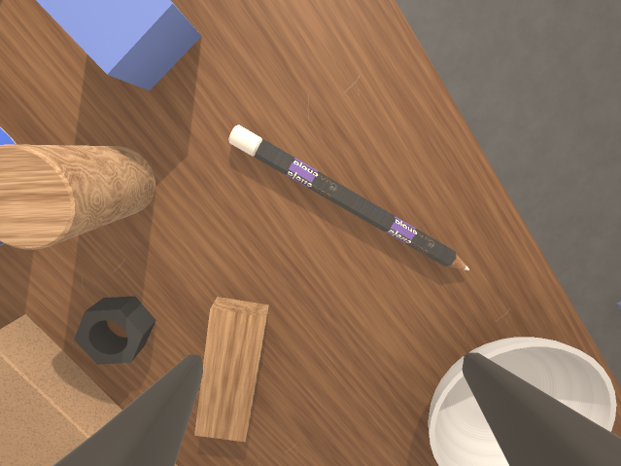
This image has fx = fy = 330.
between the cylinder @ column 68, row 191 and the pencil @ column 343, row 197 which is further from camera

The pencil.

between the block @ column 230, row 368 and the cube @ column 127, row 35 which is further from camera

The block.

between point column 85, row 163 and the nut @ column 108, row 340 which is further from camera

The nut @ column 108, row 340.

between point column 572, row 194 and the bowl @ column 533, row 365 which is further from camera

Point column 572, row 194.

between point column 549, row 49 and point column 218, row 149 which is further from camera

Point column 549, row 49.

between point column 299, row 12 and point column 514, row 246 which is further from camera

Point column 514, row 246.

